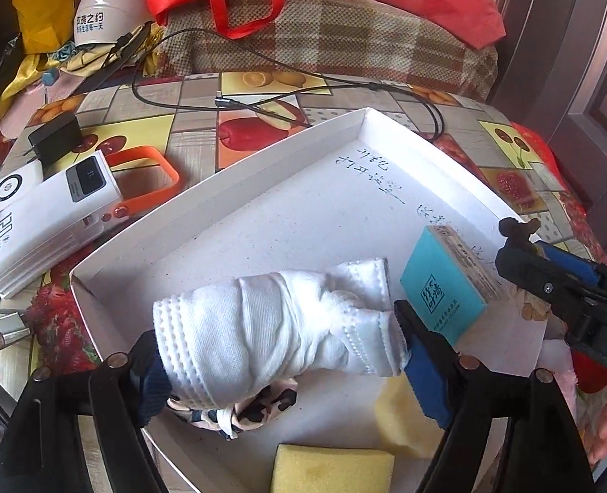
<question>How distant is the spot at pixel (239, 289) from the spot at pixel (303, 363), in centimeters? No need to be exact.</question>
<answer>About 3 centimeters.</answer>
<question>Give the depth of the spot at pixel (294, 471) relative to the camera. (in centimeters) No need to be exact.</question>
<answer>About 11 centimeters.</answer>
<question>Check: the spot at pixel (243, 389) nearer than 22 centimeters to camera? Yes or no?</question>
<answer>Yes.</answer>
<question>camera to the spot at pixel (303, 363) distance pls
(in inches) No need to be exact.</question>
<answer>About 4 inches.</answer>
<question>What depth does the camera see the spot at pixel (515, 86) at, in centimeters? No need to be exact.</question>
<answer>About 52 centimeters.</answer>
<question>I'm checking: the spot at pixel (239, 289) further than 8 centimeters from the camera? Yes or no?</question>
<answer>Yes.</answer>
